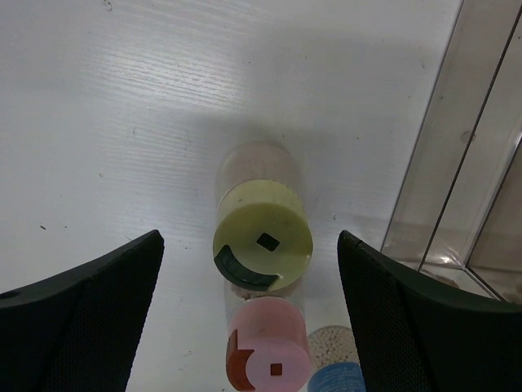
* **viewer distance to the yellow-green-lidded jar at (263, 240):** 5.7 in
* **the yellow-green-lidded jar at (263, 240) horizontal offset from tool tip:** 0.3 in right
